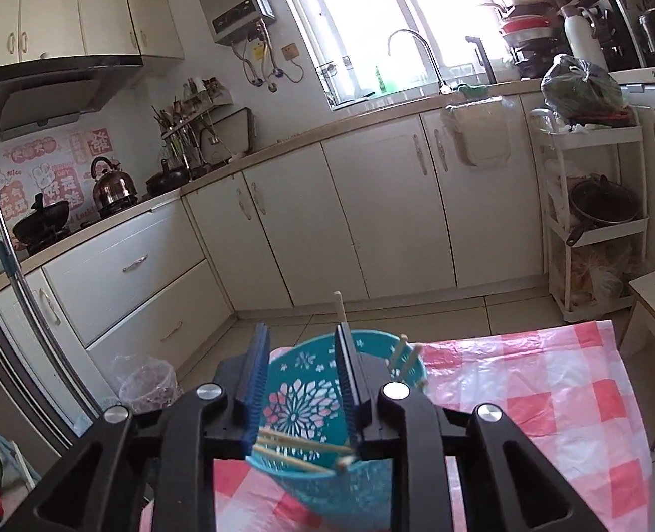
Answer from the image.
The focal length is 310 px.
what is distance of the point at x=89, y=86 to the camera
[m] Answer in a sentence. In camera coordinates, the point at x=89, y=86 has a depth of 1.032 metres.
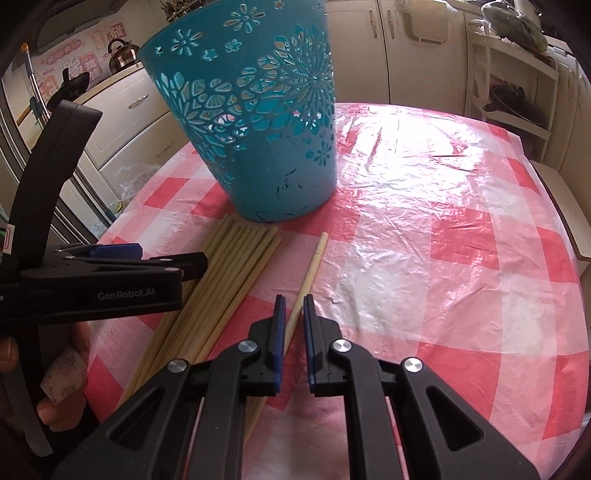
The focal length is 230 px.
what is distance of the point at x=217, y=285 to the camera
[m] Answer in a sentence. In camera coordinates, the point at x=217, y=285 has a depth of 0.154 metres.
